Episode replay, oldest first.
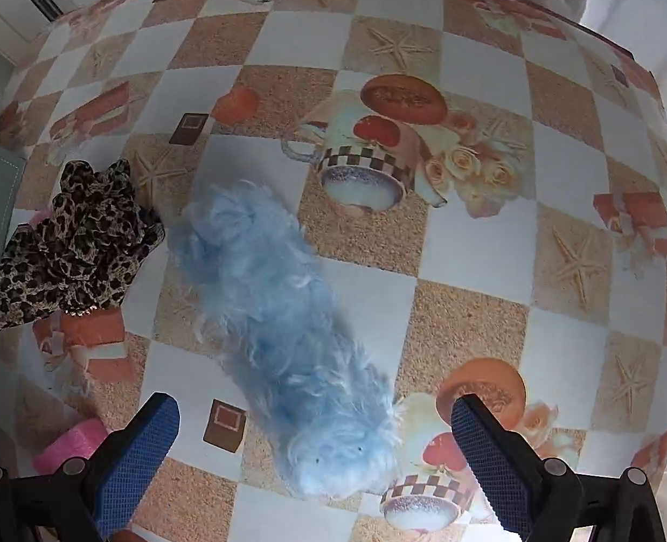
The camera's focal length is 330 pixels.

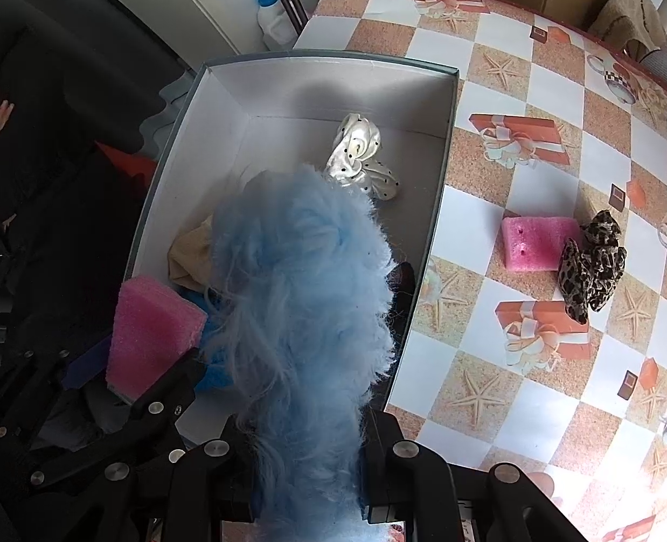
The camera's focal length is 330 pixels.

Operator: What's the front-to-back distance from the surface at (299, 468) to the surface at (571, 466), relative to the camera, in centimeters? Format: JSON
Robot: {"answer_cm": 13.6}
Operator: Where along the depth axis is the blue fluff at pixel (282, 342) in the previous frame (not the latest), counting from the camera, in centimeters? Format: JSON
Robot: {"answer_cm": 11.1}
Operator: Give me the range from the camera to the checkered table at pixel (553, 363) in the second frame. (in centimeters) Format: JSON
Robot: {"answer_cm": 22.7}
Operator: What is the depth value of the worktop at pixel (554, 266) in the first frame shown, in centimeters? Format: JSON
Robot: {"answer_cm": 15.8}
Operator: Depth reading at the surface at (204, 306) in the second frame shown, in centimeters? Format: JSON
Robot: {"answer_cm": 25.2}
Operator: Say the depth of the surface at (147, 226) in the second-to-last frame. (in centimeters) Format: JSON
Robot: {"answer_cm": 15.1}
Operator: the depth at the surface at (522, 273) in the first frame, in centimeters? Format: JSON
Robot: {"answer_cm": 15.8}
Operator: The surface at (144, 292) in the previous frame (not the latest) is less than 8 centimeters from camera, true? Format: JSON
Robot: {"answer": false}
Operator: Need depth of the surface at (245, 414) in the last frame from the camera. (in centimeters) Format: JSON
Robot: {"answer_cm": 8.0}
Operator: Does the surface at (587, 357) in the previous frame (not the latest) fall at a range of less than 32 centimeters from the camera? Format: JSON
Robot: {"answer": true}
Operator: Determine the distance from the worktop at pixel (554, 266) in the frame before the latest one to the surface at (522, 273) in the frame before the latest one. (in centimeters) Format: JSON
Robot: {"answer_cm": 2.4}
